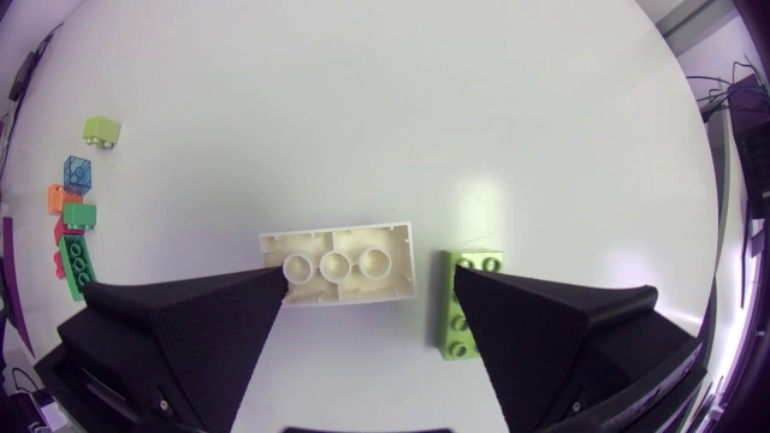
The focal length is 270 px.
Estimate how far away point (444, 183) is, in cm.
15.9
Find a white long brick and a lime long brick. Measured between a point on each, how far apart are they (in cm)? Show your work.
White long brick: at (339, 265), depth ≈ 11.1 cm
Lime long brick: at (454, 334), depth ≈ 13.2 cm
Difference in the image plane ≈ 7.3 cm
Depth difference = 13.2 - 11.1 = 2.1 cm
Total distance = √(difference in the image plane² + depth difference²) = √(7.3² + 2.1²) = 7.6 cm
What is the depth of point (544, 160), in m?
0.161
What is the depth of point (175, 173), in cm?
16.0
